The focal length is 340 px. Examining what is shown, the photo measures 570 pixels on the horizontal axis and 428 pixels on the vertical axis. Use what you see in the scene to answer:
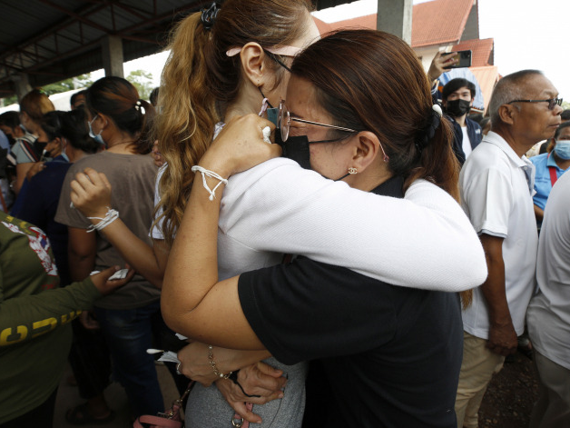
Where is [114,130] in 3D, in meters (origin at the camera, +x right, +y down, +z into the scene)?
(-1.15, -0.57, 2.33)

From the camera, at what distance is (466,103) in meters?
4.03

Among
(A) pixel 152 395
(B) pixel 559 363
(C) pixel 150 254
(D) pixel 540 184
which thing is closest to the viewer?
(C) pixel 150 254

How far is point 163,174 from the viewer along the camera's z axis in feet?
4.45

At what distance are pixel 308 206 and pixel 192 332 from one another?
1.43 ft

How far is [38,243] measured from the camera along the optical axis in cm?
166

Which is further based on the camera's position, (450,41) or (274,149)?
(450,41)

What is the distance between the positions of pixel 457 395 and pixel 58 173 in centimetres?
311

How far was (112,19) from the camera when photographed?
31.8 ft

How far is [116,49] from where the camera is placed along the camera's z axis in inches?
414

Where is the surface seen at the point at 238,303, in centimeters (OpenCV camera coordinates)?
(-11, 21, 81)

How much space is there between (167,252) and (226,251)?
25.2 inches

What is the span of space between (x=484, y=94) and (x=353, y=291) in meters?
15.8

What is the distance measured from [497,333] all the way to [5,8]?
13.2 m

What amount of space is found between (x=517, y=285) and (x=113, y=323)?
2.64 meters

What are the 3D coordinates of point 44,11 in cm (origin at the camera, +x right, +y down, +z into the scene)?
(-683, -574, 977)

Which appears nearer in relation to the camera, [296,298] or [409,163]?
[296,298]

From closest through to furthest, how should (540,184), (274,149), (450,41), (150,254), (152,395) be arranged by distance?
1. (274,149)
2. (150,254)
3. (152,395)
4. (540,184)
5. (450,41)

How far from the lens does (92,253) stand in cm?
216

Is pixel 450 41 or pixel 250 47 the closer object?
pixel 250 47

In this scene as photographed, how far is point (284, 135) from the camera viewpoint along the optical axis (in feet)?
3.51

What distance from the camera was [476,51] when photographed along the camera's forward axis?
17.6 m

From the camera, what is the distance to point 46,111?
423cm
